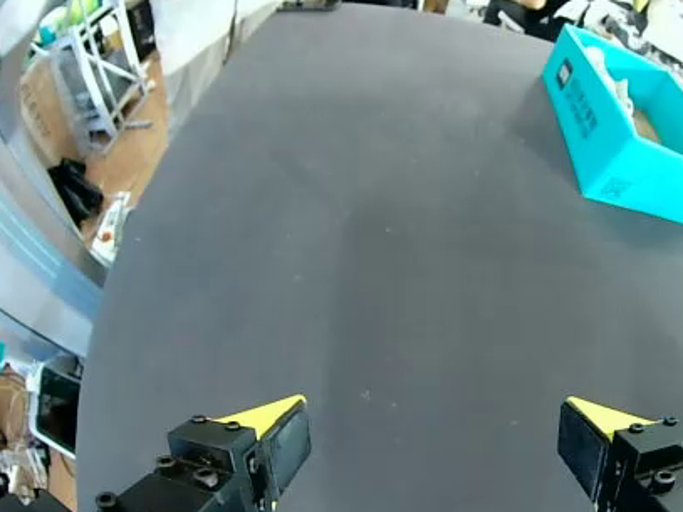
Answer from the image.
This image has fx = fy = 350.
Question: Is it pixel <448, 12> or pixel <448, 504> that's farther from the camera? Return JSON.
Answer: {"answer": "pixel <448, 12>"}

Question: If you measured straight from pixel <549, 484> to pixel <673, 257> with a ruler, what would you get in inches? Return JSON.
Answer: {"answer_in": 16.5}

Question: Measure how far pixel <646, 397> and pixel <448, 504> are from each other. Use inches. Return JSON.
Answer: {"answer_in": 11.0}

